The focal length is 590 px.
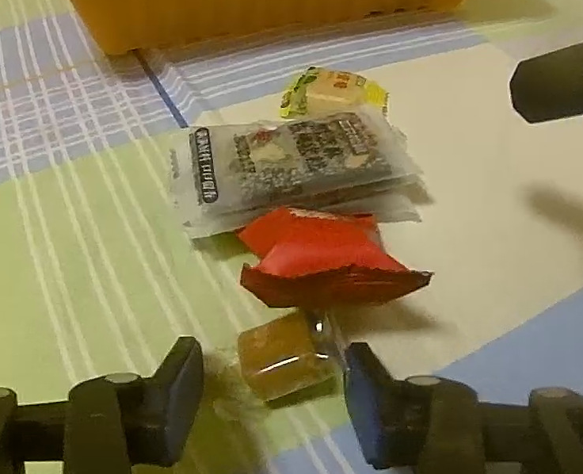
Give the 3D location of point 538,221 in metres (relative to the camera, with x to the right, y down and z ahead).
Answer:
(0.093, -0.005, 0.210)

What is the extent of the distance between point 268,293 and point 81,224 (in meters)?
0.087

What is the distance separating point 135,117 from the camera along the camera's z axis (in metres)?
0.251

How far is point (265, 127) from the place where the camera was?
8.22 inches

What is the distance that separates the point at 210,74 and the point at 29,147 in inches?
3.57

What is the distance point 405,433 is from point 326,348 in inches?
2.33

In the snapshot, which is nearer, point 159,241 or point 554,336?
point 554,336

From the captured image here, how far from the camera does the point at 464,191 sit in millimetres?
220

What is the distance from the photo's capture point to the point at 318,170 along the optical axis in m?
0.194

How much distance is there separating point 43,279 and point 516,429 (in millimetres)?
157

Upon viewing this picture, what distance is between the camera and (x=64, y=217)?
209mm

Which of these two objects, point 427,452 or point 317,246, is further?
point 317,246

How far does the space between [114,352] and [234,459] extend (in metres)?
0.050

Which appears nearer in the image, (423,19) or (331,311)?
(331,311)

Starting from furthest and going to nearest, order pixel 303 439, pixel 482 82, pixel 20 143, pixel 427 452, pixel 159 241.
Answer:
pixel 482 82 > pixel 20 143 > pixel 159 241 > pixel 303 439 > pixel 427 452

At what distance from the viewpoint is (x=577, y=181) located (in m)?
0.225

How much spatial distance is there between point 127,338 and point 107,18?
0.525 ft

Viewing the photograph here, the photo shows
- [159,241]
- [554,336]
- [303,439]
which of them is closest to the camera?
[303,439]

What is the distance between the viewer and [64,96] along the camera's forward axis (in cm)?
26.1

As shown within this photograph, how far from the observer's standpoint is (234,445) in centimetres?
15.4

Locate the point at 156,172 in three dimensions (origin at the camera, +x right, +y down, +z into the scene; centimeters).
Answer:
(-5.3, -2.5, 22.7)

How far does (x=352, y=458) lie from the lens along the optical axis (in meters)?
0.152

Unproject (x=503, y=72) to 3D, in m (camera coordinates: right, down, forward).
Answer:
(0.108, -0.082, 0.278)
